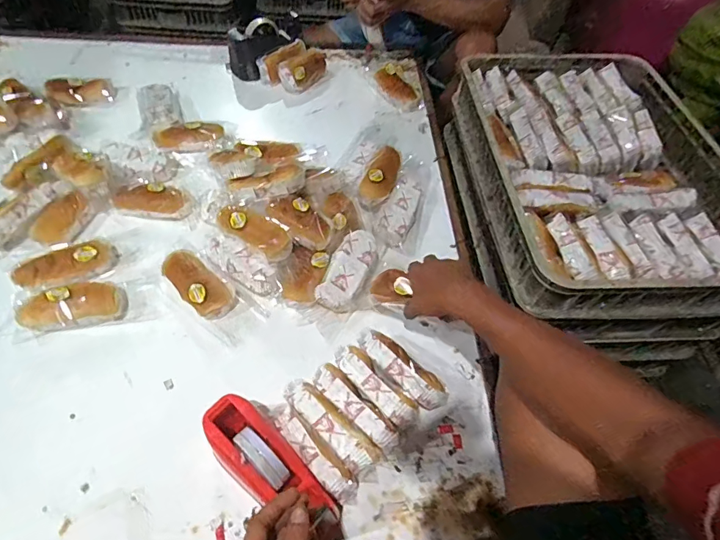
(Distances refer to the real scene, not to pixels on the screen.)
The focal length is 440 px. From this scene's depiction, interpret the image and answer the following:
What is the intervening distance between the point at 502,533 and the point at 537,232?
0.427m

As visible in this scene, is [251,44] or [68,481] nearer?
[68,481]

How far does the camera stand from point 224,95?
1.132 meters

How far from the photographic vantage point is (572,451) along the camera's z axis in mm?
501

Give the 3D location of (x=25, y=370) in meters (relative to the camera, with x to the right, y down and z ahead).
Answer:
(-0.509, 0.152, 0.648)

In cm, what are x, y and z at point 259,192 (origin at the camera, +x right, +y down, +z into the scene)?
(-18.0, -13.9, 77.8)

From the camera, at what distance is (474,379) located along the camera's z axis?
0.700m

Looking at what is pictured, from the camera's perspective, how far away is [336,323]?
28.74 inches

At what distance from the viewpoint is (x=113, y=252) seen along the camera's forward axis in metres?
0.768

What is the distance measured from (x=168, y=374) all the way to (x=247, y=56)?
84.3cm

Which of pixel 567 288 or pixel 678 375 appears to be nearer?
pixel 567 288

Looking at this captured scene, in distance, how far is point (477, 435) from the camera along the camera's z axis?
65.5 centimetres

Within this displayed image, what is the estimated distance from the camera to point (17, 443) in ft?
1.975

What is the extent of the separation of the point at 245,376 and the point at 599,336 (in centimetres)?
62.7

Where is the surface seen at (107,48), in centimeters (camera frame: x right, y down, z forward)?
(-67.3, -59.0, 114.3)

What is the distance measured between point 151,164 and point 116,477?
0.580 meters

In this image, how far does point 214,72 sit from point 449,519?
114.6 centimetres

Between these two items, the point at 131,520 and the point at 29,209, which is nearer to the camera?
the point at 131,520

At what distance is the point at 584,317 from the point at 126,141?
3.054 ft

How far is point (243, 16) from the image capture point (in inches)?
63.69

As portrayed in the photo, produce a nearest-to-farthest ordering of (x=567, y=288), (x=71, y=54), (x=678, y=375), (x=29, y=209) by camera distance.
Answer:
(x=567, y=288) → (x=29, y=209) → (x=678, y=375) → (x=71, y=54)

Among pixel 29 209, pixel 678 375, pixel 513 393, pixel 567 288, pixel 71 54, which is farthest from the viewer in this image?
pixel 71 54

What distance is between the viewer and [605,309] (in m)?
0.701
